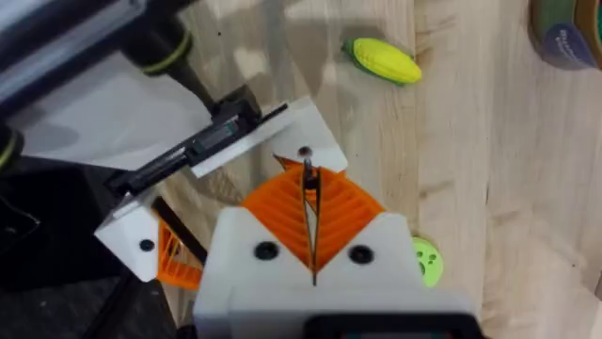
Measured across, the yellow corn vegetable comes to 1.3 inches.
The z-distance from the camera to the yellow corn vegetable is 13.9 inches.
The actual length of the yellow corn vegetable is close to 3.5 inches.
